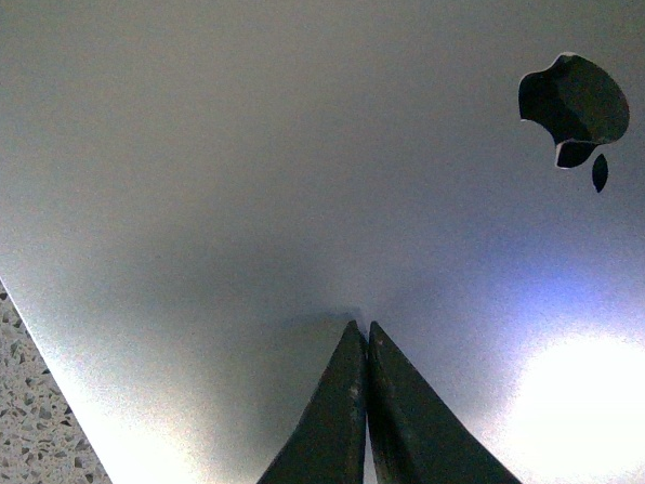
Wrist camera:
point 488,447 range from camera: 10.3 centimeters
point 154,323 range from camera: 10.1 centimeters
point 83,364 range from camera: 10.1 centimeters
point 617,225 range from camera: 10.6 centimeters
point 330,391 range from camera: 7.4 centimeters
